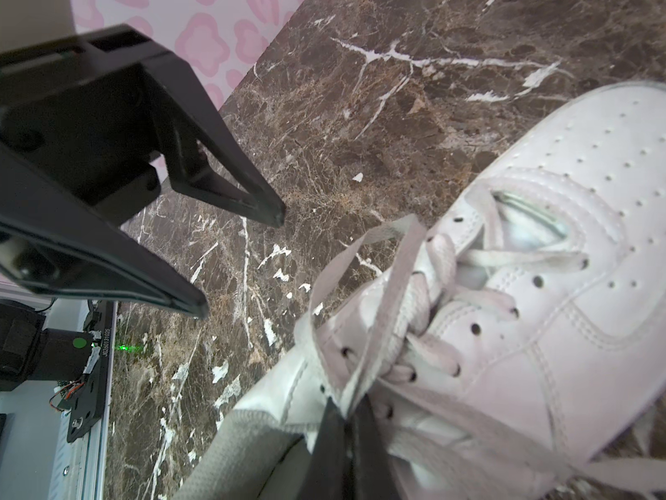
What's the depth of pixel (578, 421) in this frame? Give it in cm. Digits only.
8.4
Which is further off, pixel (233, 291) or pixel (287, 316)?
pixel (233, 291)
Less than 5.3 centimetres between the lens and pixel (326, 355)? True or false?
false
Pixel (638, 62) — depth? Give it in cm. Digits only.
15.0
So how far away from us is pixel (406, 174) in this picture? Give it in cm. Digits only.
21.9
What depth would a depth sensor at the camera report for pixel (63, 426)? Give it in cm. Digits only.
42.8
